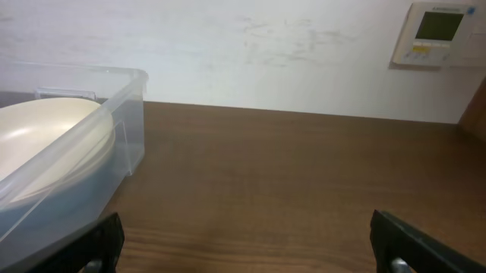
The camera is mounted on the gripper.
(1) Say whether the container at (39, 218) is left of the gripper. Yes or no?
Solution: yes
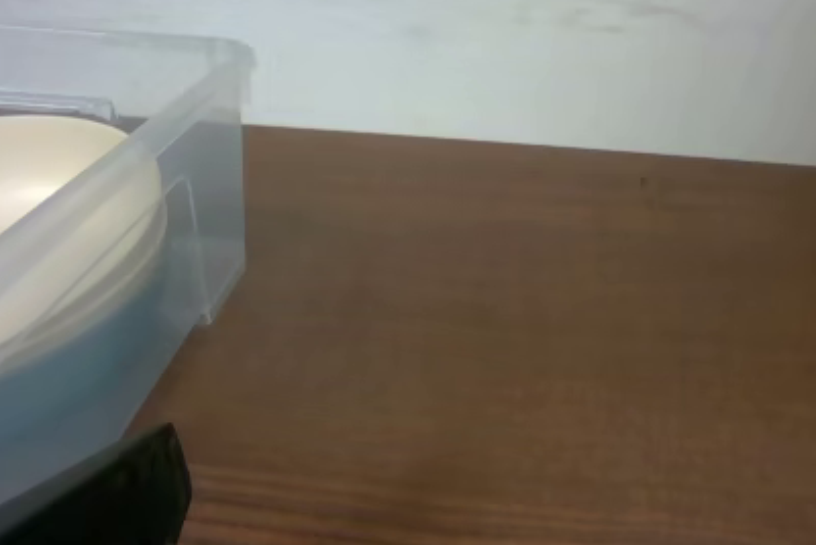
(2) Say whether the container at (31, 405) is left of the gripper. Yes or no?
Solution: yes
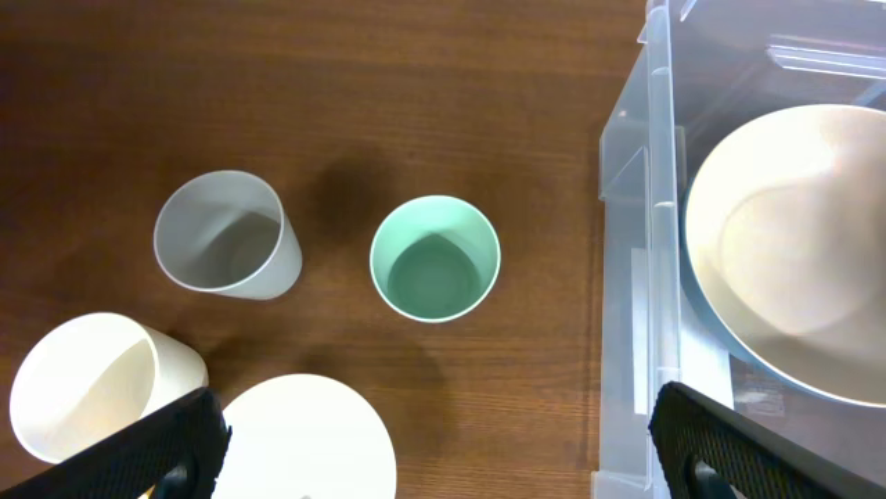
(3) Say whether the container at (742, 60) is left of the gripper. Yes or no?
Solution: no
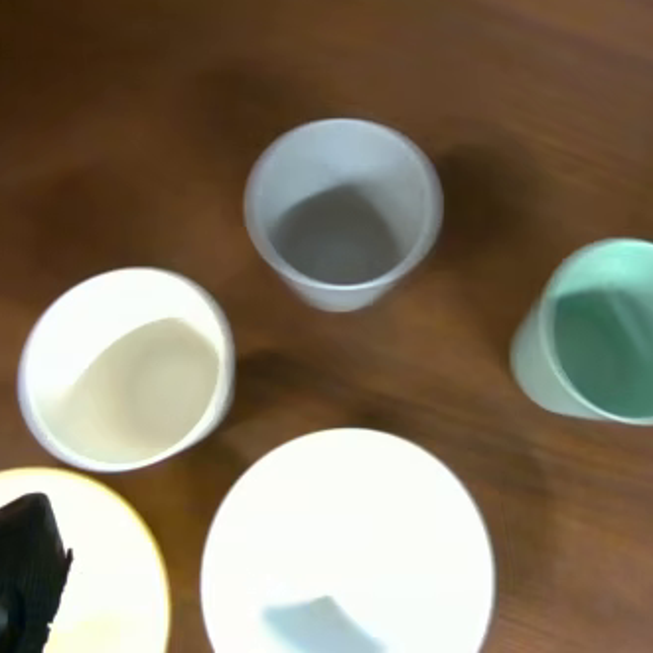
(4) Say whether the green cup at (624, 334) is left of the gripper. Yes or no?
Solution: no
